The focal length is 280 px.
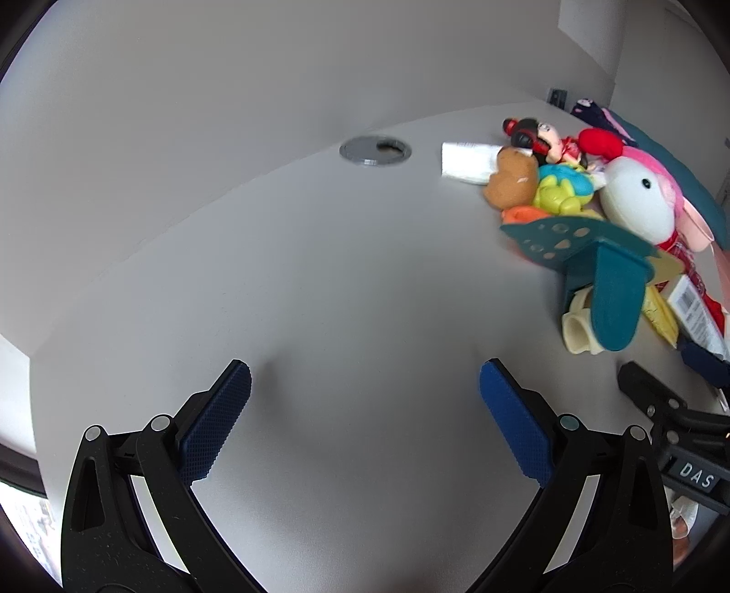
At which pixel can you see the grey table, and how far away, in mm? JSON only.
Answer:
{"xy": [297, 274], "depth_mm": 149}

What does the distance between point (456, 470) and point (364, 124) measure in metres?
0.283

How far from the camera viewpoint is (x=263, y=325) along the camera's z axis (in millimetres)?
131

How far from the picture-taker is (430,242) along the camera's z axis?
0.163 m

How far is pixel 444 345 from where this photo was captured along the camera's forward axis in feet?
0.412

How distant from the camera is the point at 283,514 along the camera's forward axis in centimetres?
8.2

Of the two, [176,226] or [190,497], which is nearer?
[190,497]

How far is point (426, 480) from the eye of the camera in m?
0.091

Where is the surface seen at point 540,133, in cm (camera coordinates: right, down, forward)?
(15.4, -14.0, 18.4)

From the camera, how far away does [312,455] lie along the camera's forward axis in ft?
0.321

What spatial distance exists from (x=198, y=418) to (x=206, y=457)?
13 millimetres

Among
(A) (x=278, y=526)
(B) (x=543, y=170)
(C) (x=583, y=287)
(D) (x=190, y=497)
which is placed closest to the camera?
(D) (x=190, y=497)

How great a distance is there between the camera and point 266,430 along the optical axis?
4.04 inches

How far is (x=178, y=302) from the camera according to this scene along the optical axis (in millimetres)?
137

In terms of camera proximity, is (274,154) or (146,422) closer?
(146,422)

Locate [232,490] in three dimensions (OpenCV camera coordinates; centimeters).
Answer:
(-5.6, 8.3, 8.6)

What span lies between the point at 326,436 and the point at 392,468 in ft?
0.096

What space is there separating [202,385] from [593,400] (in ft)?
0.643
